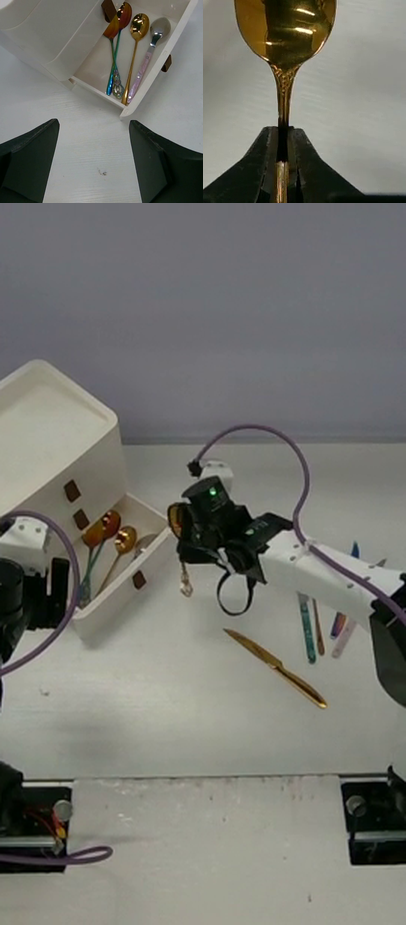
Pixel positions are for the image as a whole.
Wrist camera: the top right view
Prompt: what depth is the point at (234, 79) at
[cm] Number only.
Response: 26.1

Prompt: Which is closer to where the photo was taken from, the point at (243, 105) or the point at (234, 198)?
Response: point at (234, 198)

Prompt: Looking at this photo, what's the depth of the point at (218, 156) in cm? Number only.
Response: 27.0

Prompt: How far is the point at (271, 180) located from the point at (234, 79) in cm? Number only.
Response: 17.7

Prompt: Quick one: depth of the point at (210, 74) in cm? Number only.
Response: 26.5

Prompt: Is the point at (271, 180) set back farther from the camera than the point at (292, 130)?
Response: No.

